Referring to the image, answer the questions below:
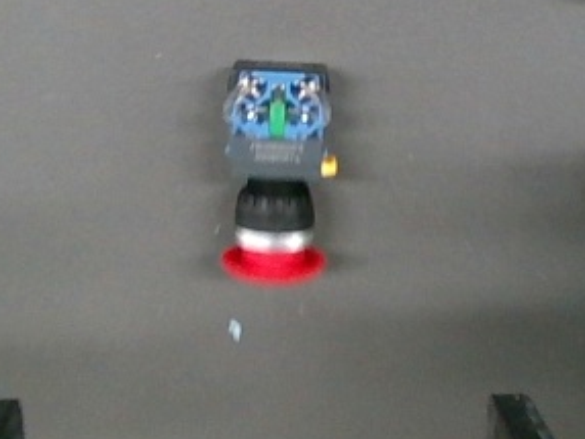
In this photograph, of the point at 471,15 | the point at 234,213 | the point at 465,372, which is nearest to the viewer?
the point at 471,15

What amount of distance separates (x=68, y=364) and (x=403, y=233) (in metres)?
0.147

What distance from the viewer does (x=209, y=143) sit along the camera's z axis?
0.301 metres

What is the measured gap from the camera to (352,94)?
29.4 cm

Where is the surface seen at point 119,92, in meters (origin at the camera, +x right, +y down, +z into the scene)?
(-0.065, -0.048, 0.296)

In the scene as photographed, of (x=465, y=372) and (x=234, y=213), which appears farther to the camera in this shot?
(x=465, y=372)

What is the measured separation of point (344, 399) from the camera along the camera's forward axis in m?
0.337

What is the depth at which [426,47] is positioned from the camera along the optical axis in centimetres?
28.8

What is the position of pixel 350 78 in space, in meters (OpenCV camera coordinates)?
(0.022, -0.053, 0.292)

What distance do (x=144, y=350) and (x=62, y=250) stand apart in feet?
0.174

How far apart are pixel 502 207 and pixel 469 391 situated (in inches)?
3.18

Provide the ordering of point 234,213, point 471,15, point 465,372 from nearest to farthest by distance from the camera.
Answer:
point 471,15 → point 234,213 → point 465,372

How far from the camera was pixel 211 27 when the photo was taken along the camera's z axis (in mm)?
287

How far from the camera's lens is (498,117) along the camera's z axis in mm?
296

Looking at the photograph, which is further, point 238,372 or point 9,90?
point 238,372

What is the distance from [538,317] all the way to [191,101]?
164 millimetres

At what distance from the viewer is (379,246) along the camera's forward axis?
0.314 meters

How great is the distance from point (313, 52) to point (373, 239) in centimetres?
7.7

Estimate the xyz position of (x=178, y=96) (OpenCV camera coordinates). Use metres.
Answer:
(-0.042, -0.046, 0.296)

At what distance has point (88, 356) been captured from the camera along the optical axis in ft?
1.088

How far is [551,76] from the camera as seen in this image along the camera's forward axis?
0.954 ft

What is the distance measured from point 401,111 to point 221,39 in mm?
72

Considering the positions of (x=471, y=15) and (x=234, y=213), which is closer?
(x=471, y=15)
